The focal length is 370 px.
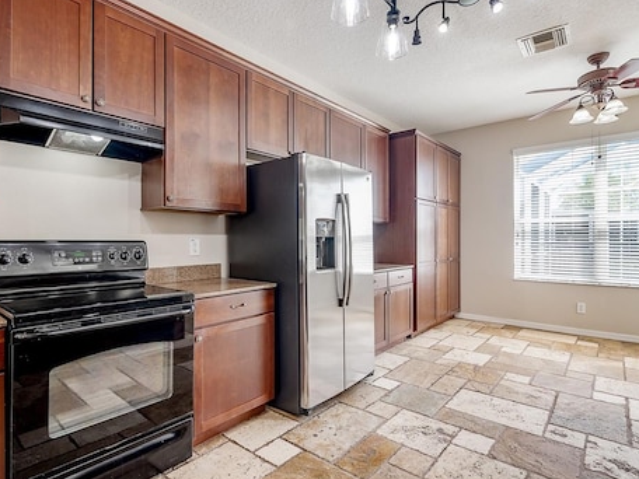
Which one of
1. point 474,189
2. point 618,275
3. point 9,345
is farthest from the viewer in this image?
point 474,189

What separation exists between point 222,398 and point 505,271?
4226mm

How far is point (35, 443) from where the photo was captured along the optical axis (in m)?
1.51

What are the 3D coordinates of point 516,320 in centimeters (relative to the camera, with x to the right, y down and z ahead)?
(263, 107, 501)

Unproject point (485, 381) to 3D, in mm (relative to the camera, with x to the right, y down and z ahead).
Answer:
(1387, 1185, 3132)

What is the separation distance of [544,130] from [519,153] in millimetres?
379

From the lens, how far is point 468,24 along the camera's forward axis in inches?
108

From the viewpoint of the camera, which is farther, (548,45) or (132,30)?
(548,45)

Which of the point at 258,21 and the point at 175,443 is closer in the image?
the point at 175,443

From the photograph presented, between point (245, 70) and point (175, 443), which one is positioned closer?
point (175, 443)

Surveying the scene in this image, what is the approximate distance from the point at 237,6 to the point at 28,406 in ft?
8.32

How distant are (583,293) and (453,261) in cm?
154

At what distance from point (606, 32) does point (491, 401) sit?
2.93 metres

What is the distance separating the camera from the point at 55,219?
2092 mm

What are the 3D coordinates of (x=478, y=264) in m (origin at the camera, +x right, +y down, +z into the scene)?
(2.26, 0.34, 5.31)

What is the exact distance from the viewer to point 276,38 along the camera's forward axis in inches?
115

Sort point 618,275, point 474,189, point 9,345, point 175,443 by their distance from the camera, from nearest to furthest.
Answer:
point 9,345
point 175,443
point 618,275
point 474,189

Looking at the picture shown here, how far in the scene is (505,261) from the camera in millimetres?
5085

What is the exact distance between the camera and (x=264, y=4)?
8.16 ft

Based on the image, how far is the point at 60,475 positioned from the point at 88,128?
1620 mm

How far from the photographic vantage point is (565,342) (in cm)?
427

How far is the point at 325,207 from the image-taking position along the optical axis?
2.67 metres

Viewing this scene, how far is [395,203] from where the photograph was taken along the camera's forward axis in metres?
4.49
